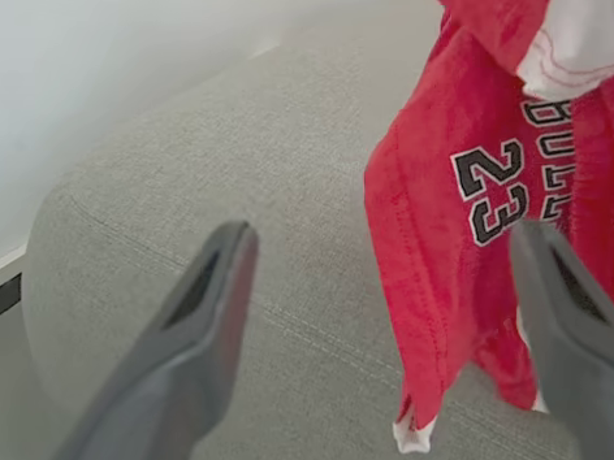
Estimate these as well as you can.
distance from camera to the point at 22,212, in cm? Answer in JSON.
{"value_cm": 76.8}
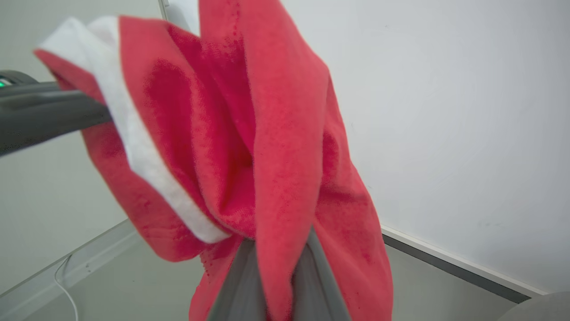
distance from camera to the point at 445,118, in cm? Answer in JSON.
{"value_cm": 38.6}
